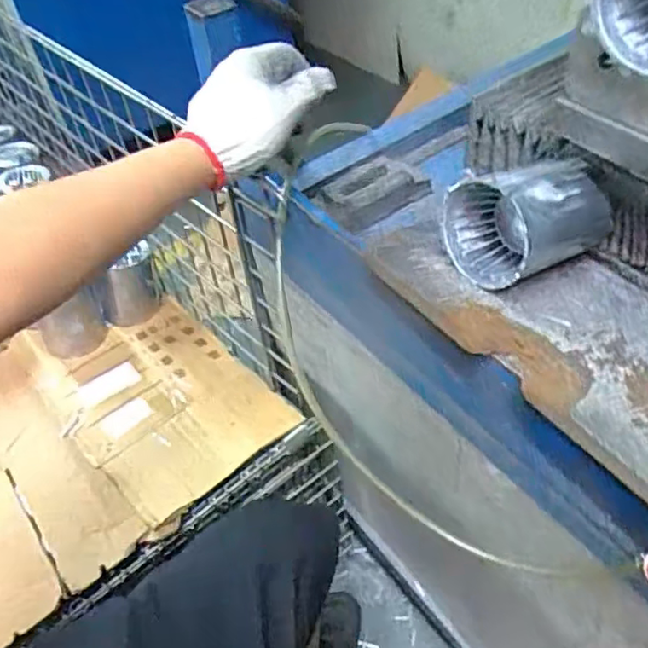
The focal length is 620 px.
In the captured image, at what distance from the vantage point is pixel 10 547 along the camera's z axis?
0.732 metres

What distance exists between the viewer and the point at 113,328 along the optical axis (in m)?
0.935

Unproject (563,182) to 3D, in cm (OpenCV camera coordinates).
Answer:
(19.5, -11.5, 50.3)

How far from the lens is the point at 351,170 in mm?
826

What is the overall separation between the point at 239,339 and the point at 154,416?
15.3cm

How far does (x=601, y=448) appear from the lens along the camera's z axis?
41.5cm

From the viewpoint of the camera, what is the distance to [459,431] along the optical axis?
61.4 cm

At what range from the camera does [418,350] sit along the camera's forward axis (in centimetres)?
58.6

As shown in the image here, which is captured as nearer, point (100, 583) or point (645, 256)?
point (645, 256)

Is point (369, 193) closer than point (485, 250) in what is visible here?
No

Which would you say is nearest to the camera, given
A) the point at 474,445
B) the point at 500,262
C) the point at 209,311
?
the point at 500,262

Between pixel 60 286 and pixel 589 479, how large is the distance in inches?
16.69

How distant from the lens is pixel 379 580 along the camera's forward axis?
45.88 inches

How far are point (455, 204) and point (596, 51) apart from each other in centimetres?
15.8

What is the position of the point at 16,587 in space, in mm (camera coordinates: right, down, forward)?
(-341, 292, 695)

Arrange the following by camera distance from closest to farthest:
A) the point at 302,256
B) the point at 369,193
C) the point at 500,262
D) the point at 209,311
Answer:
the point at 500,262 → the point at 302,256 → the point at 369,193 → the point at 209,311

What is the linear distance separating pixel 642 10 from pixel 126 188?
1.273ft

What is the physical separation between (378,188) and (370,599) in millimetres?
761

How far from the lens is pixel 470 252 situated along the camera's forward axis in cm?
55.1

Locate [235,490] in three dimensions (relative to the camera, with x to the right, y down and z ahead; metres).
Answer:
(-0.114, 0.215, 0.806)

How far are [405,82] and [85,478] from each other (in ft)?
5.726

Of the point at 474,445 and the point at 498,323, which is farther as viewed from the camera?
the point at 474,445

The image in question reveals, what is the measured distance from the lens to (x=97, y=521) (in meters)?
0.741
